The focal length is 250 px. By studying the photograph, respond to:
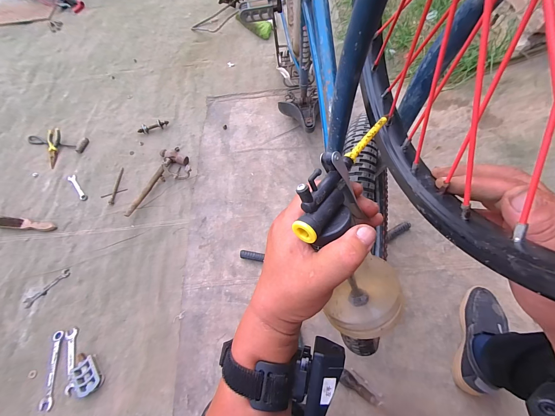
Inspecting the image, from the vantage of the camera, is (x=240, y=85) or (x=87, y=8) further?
(x=87, y=8)

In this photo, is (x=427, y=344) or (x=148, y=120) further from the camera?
(x=148, y=120)

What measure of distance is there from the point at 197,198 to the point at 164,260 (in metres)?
0.251

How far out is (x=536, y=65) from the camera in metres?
1.037

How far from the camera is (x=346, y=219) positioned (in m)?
0.194

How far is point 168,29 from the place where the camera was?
1374 mm

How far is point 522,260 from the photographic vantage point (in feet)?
0.432

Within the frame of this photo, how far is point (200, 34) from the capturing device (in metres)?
1.329

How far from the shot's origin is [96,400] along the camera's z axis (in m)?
0.705

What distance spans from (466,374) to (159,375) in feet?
2.662

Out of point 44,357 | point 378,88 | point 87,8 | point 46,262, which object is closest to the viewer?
point 378,88

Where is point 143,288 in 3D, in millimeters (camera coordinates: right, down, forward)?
(-440, 265, 828)

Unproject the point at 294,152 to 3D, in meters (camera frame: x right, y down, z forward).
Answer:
(0.069, -0.221, 1.003)

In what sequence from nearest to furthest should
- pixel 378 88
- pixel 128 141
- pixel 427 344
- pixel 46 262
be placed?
pixel 378 88, pixel 427 344, pixel 46 262, pixel 128 141

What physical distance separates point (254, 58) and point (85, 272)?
3.820 feet

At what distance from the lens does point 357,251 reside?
177mm

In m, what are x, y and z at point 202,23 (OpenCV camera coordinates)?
(-0.409, -1.004, 1.374)

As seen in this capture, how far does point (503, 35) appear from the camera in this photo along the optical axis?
1.052m

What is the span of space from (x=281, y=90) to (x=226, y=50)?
39.9cm

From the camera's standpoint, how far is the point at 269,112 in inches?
43.77

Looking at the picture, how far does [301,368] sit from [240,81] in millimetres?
1224

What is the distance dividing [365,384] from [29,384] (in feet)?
3.201
